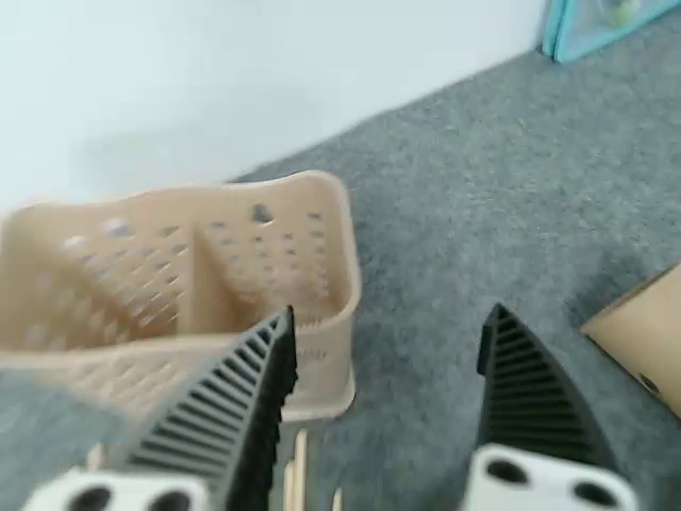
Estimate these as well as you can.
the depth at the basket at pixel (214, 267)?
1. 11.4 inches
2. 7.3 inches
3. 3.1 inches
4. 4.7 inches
1
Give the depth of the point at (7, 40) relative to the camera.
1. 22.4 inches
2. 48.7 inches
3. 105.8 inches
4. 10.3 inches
4
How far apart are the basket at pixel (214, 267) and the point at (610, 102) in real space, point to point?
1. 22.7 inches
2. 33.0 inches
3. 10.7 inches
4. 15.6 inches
4
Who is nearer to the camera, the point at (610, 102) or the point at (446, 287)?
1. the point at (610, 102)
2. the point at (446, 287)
2
